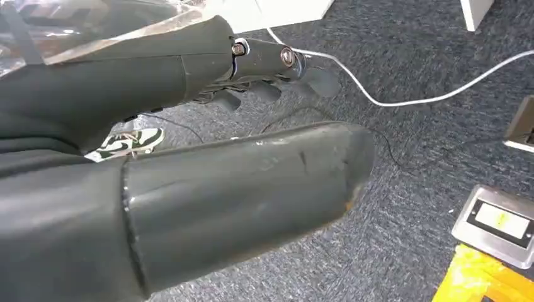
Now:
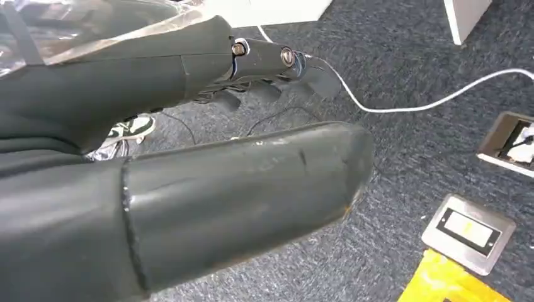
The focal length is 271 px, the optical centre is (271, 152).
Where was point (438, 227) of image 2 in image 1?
[469, 220]
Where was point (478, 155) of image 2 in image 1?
[505, 143]
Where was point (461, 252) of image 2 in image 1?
[497, 246]
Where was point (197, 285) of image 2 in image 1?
[217, 295]
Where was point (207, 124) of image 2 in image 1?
[216, 130]
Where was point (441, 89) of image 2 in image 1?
[457, 78]
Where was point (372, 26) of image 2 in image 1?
[379, 20]
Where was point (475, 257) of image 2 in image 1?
[512, 249]
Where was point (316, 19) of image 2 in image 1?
[320, 18]
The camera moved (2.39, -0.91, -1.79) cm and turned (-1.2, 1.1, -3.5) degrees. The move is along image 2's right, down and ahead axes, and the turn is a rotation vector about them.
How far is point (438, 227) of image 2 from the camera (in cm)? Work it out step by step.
Same point in image 1: (469, 220)
Lens distortion: small
With the camera's turn undone = (469, 220) rotated by (1.2, -1.1, 3.5) degrees = (456, 225)
Disparity in x = 456 − 438 = 18 px
Pixels from centre = 456 − 271 = 185 px
Depth = (focal length × move right − pixels from centre × move ahead) / disparity = (271 × 2.39 − 185 × (-1.79)) / 18 = (647.69 − (-331.15)) / 18 = 978.84 / 18 = 54.4 cm
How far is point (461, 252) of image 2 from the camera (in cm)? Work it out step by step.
Same point in image 1: (497, 246)
Lens distortion: small
With the camera's turn undone = (497, 246) rotated by (1.2, -1.1, 3.5) degrees = (481, 251)
Disparity in x = 481 − 461 = 20 px
Pixels from centre = 481 − 271 = 210 px
Depth = (focal length × move right − pixels from centre × move ahead) / disparity = (271 × 2.39 − 210 × (-1.79)) / 20 = (647.69 − (-375.9)) / 20 = 1023.59 / 20 = 51.2 cm
